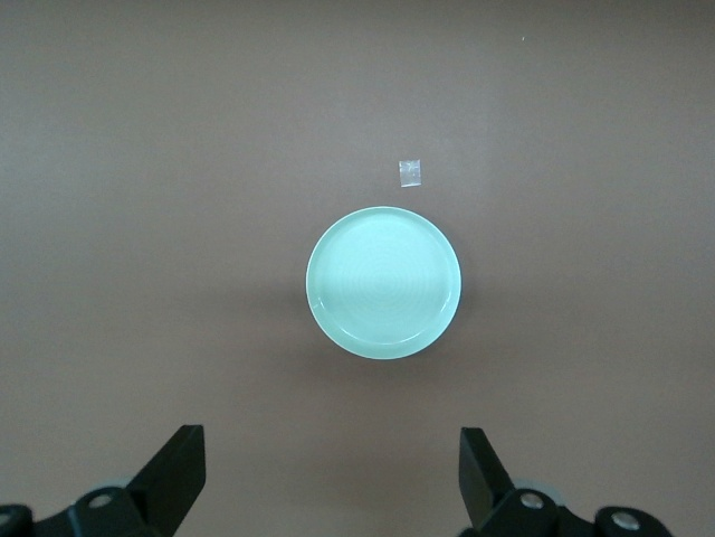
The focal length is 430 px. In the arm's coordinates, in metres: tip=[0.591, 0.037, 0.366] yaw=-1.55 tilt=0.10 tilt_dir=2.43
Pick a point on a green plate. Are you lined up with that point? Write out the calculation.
Green plate: pixel (383, 279)
Where the gripper would land: (372, 274)
Error right in the picture ~ 0.014 m
Error up in the picture ~ -0.005 m
Picture right, in the arm's axes = (cos(yaw), sin(yaw)) = (cos(-1.55), sin(-1.55)) = (0.021, -1.000)
Picture up, in the arm's axes = (-sin(yaw), cos(yaw)) = (1.000, 0.021)
Move = error right * picture right + error up * picture up = 0.014 * (0.021, -1.000) + (-0.005) * (1.000, 0.021) = (-0.005, -0.014) m
Goal = tip + move = (0.591, 0.037) + (-0.005, -0.014) = (0.586, 0.023) m
Distance to move = sqrt((-0.005)**2 + (-0.014)**2) = 0.015 m
Lined up (within 0.02 m)? 0.015 < 0.02, so yes
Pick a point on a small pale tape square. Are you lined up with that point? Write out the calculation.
Small pale tape square: pixel (410, 176)
Where the gripper would land: (372, 274)
Error right in the picture ~ 0.046 m
Error up in the picture ~ 0.117 m
Picture right, in the arm's axes = (cos(yaw), sin(yaw)) = (cos(-1.55), sin(-1.55)) = (0.021, -1.000)
Picture up, in the arm's axes = (-sin(yaw), cos(yaw)) = (1.000, 0.021)
Move = error right * picture right + error up * picture up = 0.046 * (0.021, -1.000) + 0.117 * (1.000, 0.021) = (0.118, -0.044) m
Goal = tip + move = (0.591, 0.037) + (0.118, -0.044) = (0.709, -0.007) m
Distance to move = sqrt(0.118**2 + (-0.044)**2) = 0.126 m
Lined up (within 0.02 m)? 0.126 >= 0.02, so no
